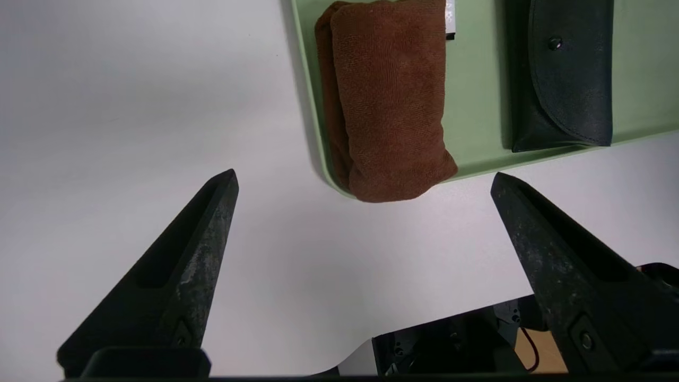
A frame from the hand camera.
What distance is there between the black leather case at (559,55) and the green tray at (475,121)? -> 0.073 m.
